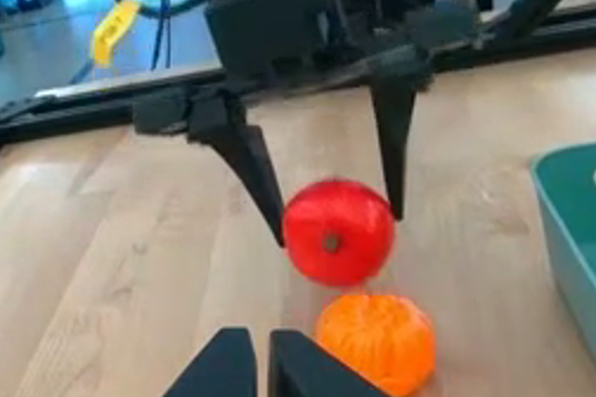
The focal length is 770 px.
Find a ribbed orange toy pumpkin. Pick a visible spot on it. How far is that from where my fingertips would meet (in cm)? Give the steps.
Where the fingertips would meet: pixel (266, 370), depth ≈ 11.0 cm
Ribbed orange toy pumpkin: pixel (374, 334), depth ≈ 32.9 cm
Ahead = object depth - fingertip depth = 32.9 - 11.0 = 21.9 cm
Right of the fingertips ≈ 6.7 cm
Down from the fingertips ≈ 2.3 cm
Straight-line distance = √(ahead² + right² + down²) = √(21.9² + 6.7² + 2.3²) = 23.0 cm
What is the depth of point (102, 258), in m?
0.527
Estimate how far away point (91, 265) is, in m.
0.523
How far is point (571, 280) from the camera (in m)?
0.337
